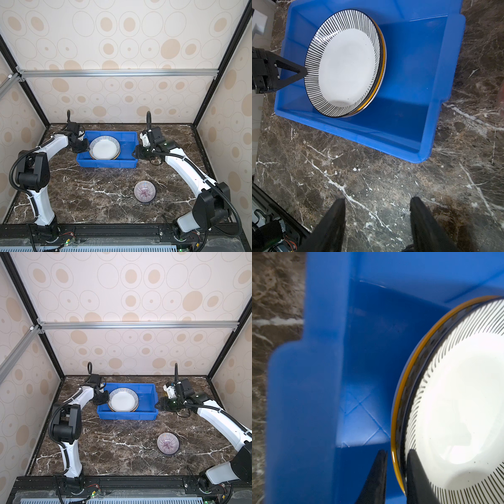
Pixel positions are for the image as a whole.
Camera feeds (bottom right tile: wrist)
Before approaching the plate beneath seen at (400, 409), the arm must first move zero inches to the right and one inch up.
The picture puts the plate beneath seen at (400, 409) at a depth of four inches.
